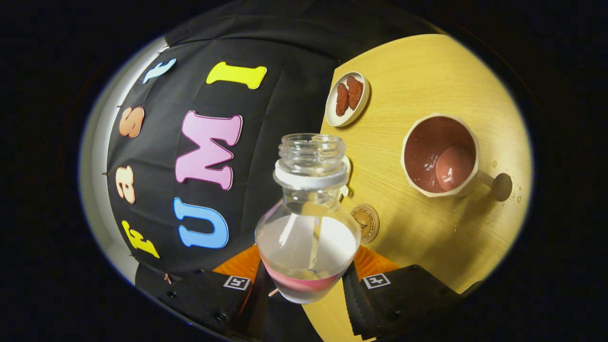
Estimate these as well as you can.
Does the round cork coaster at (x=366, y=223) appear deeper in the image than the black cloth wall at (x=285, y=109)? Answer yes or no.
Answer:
no
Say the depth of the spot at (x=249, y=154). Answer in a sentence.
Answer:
The spot at (x=249, y=154) appears at a camera distance of 63.6 cm.
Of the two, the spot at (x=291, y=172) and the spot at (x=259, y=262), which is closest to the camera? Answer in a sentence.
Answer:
Of the spot at (x=291, y=172) and the spot at (x=259, y=262), nearest the camera position is the spot at (x=291, y=172).
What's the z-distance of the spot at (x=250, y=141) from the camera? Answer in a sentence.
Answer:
Along the camera's viewing axis, the spot at (x=250, y=141) is 62.6 cm out.
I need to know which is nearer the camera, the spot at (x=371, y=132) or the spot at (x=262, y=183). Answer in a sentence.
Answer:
Between the spot at (x=371, y=132) and the spot at (x=262, y=183), the one more in the foreground is the spot at (x=371, y=132).
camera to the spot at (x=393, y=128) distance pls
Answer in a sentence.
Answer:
The spot at (x=393, y=128) lies at roughly 28.4 cm from the camera.
